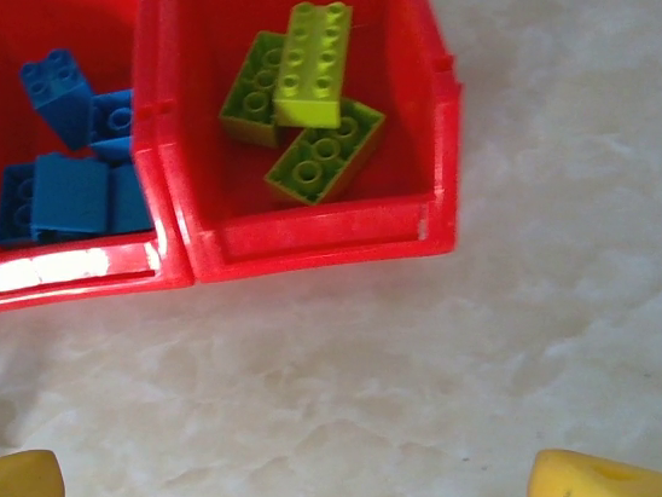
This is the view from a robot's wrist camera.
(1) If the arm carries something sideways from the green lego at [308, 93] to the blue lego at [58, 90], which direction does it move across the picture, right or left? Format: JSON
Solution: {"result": "left"}
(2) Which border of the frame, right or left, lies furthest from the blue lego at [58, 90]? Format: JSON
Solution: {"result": "right"}
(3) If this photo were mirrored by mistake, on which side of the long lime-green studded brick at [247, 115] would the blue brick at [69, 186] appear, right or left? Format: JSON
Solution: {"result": "right"}
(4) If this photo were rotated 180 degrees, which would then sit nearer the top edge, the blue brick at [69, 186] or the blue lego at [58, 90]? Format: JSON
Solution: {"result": "the blue brick"}
